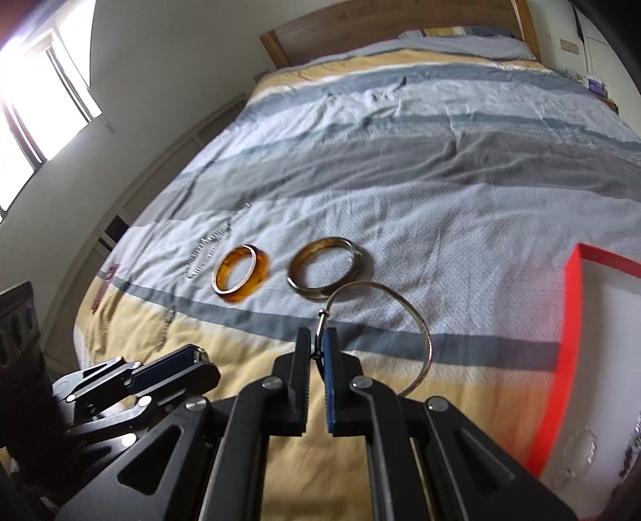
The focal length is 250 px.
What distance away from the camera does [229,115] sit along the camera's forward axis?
1.621m

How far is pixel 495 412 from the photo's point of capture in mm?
110

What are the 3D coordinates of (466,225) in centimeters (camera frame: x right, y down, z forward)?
(14.7, -4.4, 21.0)

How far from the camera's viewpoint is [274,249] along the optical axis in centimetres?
29.2

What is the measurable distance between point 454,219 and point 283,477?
27.4 cm

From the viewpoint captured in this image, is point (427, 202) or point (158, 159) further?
point (158, 159)

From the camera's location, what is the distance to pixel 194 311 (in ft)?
0.956

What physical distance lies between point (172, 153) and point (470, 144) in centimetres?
165.2

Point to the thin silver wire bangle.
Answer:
(417, 320)

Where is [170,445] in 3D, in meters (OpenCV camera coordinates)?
(-0.043, 0.051, 0.049)

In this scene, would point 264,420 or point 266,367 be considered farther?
point 266,367

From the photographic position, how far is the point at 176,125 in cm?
125.5

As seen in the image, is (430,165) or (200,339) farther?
(430,165)

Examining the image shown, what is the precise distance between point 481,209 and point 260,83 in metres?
1.550

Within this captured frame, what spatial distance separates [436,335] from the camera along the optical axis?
0.165 meters

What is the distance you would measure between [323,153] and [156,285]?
37.6 centimetres

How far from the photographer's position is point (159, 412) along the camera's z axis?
9.2 cm

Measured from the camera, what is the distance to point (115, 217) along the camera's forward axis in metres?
1.032
